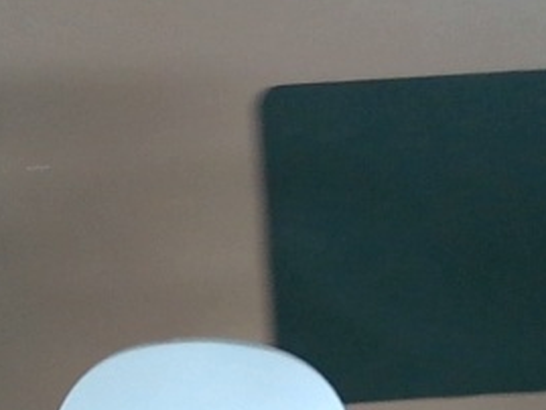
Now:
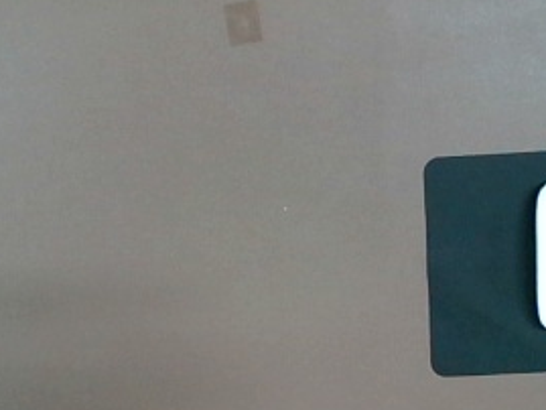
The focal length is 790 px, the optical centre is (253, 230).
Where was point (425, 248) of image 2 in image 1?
[262, 226]
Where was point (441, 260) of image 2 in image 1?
[287, 244]
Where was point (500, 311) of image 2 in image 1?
[379, 319]
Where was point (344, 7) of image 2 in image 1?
out of view
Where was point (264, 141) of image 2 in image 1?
out of view
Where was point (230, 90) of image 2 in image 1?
out of view
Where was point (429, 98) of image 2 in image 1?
out of view
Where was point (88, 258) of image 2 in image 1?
out of view
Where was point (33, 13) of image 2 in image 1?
out of view
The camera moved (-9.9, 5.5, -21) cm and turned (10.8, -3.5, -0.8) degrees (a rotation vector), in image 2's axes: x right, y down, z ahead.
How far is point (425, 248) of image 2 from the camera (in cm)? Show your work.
Same point in image 1: (262, 226)
Lens distortion: small
With the camera's turn undone = (262, 226) rotated by (-10.8, 3.5, 0.8) degrees = (310, 377)
Disparity in y = 377 - 248 = 129 px
Pixels from centre = 377 - 230 = 147 px
Depth = (focal length * move down - pixels from centre * move ahead) / disparity = (790 * 5.5 - 147 * (-21)) / 129 = (4345 - (-3087)) / 129 = 7432 / 129 = 57.6 cm
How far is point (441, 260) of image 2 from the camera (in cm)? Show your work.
Same point in image 1: (287, 244)
Lens distortion: small
With the camera's turn undone = (287, 244) rotated by (-10.8, 3.5, 0.8) degrees = (336, 397)
Disparity in y = 397 - 260 = 137 px
Pixels from centre = 397 - 230 = 167 px
Depth = (focal length * move down - pixels from centre * move ahead) / disparity = (790 * 5.5 - 167 * (-21)) / 137 = (4345 - (-3507)) / 137 = 7852 / 137 = 57.3 cm
